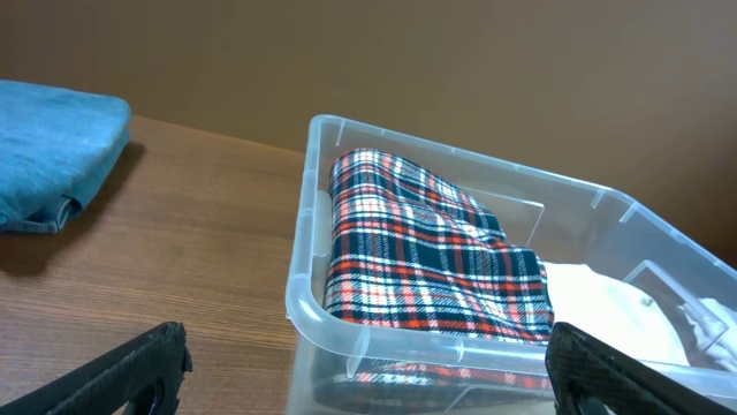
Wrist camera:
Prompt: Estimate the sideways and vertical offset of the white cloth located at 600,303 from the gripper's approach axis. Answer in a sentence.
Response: You'd move 8.5 in to the right and 6.4 in down.

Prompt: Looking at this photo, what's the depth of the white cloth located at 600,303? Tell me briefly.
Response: Approximately 13.7 in.

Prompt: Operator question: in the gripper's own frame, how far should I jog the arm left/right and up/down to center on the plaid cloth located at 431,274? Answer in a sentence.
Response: Aligning the claw with the plaid cloth located at 431,274 in the end effector's frame takes 1.6 in to the right and 3.0 in down.

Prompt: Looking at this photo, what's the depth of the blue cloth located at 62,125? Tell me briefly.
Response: Approximately 15.0 in.

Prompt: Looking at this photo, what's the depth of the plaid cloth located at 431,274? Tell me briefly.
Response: Approximately 9.8 in.

